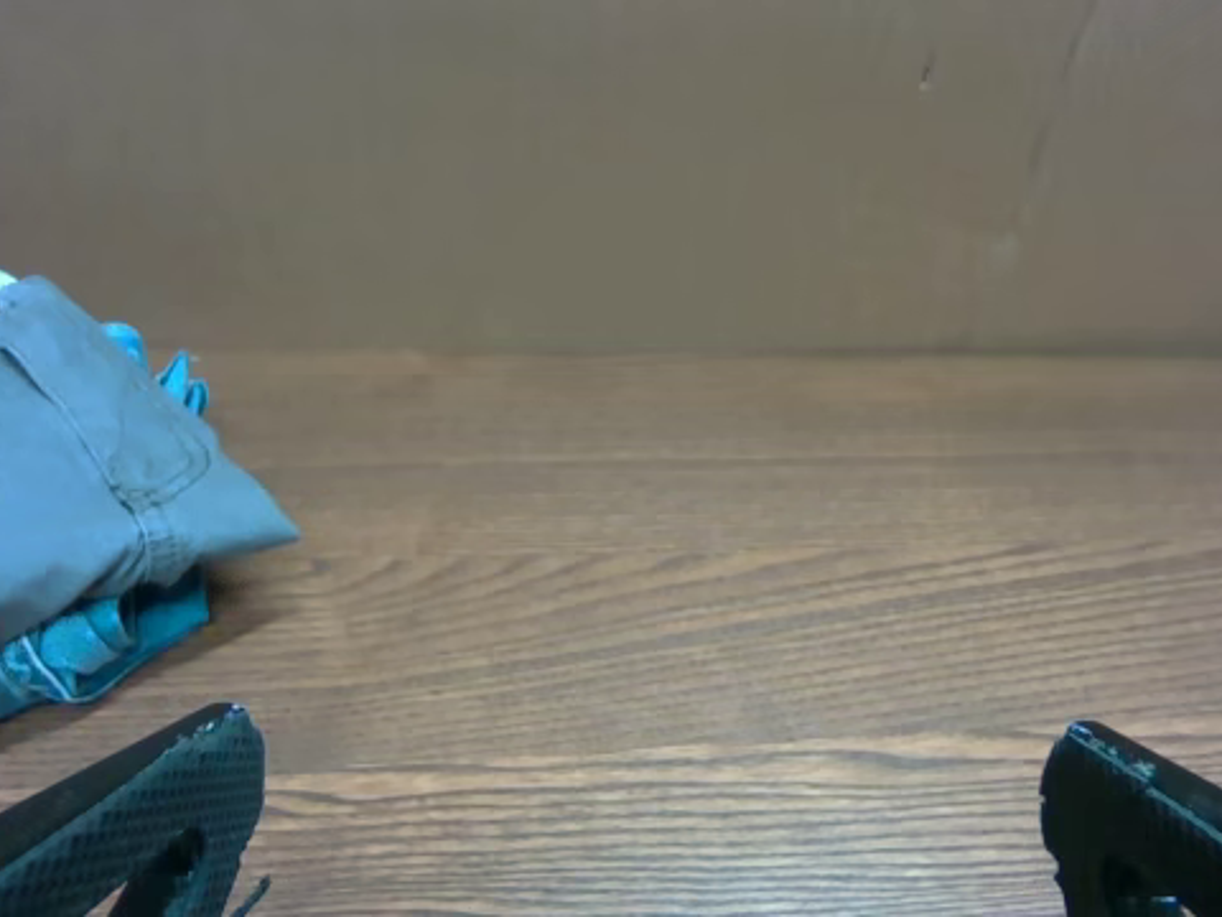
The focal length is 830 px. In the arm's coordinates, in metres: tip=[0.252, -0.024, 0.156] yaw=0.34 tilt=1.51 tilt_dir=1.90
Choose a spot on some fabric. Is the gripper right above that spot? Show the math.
Fabric: pixel (49, 487)
Spot straight below the gripper: below the picture
Offset right in the picture ≈ -0.207 m
Offset up in the picture ≈ 0.179 m
Picture right, in the arm's axes = (cos(yaw), sin(yaw)) = (cos(0.34), sin(0.34)) = (0.943, 0.333)
Picture up, in the arm's axes = (-sin(yaw), cos(yaw)) = (-0.333, 0.943)
Move = offset right × picture right + offset up × picture up = -0.207 × (0.943, 0.333) + 0.179 × (-0.333, 0.943) = (-0.255, 0.100) m
New position = tip + move = (0.252, -0.024) + (-0.255, 0.100) = (-0.003, 0.076) m
Length of the move = √((-0.255)² + 0.100²) = 0.274 m
Lined up (within 0.02 m)? 0.274 ≥ 0.02, so no
